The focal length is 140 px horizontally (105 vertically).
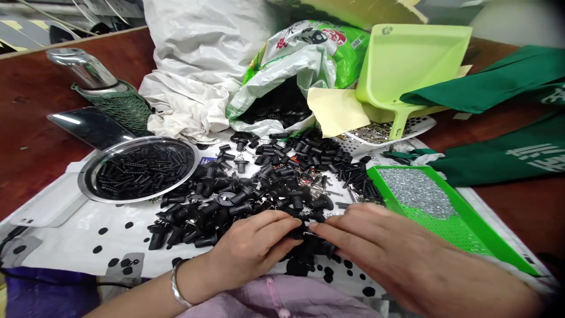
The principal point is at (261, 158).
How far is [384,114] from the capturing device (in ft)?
1.440

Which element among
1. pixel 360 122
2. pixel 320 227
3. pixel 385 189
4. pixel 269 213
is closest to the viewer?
pixel 320 227

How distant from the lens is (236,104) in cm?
34.0

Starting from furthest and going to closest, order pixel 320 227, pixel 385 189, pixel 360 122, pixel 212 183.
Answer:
pixel 360 122
pixel 385 189
pixel 212 183
pixel 320 227

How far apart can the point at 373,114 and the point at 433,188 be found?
29.1 centimetres

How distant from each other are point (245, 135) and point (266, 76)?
0.195 meters

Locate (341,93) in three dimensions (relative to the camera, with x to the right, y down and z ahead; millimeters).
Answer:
(208, -226, 359)

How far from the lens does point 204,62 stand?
1.198ft

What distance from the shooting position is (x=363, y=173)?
0.340 meters

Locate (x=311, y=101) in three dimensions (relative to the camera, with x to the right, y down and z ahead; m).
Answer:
(0.097, -0.150, 0.275)

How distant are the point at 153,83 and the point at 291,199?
0.557 m

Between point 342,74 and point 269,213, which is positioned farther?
point 342,74

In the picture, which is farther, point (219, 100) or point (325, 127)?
point (219, 100)

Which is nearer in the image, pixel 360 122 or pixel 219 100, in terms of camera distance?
pixel 219 100

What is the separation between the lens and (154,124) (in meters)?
0.329

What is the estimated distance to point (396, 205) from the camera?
0.906 feet

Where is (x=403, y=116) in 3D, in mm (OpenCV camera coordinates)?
(363, -143, 352)

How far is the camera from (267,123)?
0.403 m

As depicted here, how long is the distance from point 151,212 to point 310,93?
441mm

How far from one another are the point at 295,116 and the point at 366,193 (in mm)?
307

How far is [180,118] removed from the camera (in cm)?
34.5

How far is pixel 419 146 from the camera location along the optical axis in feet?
1.329

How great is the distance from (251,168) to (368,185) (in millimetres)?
279
